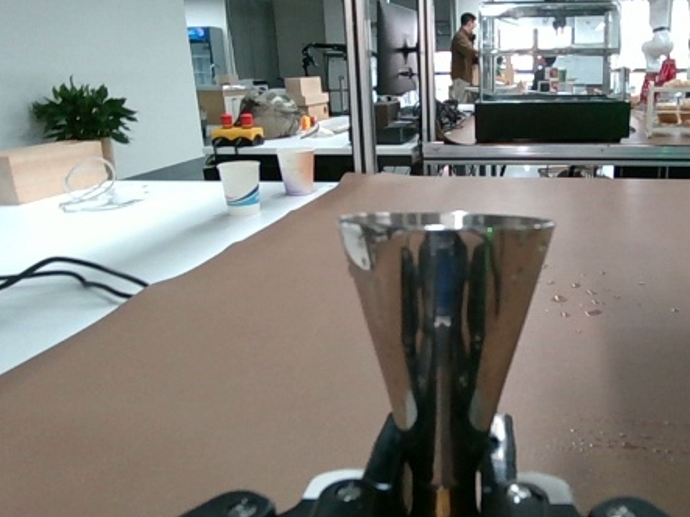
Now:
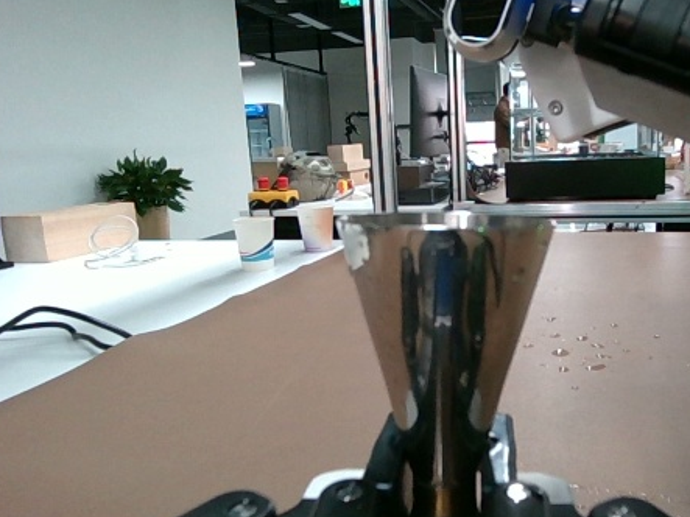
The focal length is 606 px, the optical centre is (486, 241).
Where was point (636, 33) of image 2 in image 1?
moved
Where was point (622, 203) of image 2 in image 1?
[587, 146]
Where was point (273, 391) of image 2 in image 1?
[305, 338]
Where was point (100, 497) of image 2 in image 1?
[182, 435]
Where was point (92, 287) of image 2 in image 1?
[77, 232]
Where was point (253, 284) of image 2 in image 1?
[247, 230]
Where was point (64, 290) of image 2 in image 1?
[48, 235]
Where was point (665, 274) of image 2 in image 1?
[641, 223]
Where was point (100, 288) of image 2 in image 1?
[85, 233]
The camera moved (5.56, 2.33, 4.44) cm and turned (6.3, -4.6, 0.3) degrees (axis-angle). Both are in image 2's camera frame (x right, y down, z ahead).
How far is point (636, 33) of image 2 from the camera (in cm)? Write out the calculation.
In image 1: it moved, so can't triangulate
Depth ~ 17.9 cm
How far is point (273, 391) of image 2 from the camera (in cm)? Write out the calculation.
In image 1: (305, 338)
Lens distortion: small
Corrected for the turn = (305, 338) rotated by (-6.3, 4.6, -0.3) degrees = (354, 406)
Disparity in x = 354 - 273 = 81 px
Pixels from centre = 354 - 486 = -132 px
Depth = (focal length * move right - pixels from centre * move ahead) / disparity = (606 * 5.56 - (-132) * 4.44) / 81 = (3369.36 - (-586.08)) / 81 = 3955.44 / 81 = 48.8 cm
